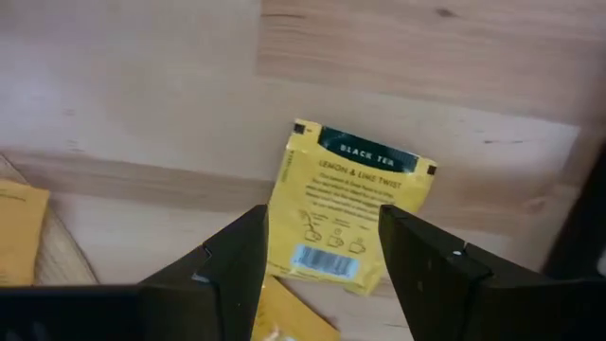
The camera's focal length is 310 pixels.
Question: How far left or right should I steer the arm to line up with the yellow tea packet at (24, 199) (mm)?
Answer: 130 to the left

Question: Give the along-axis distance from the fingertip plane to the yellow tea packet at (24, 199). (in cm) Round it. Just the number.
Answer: 2

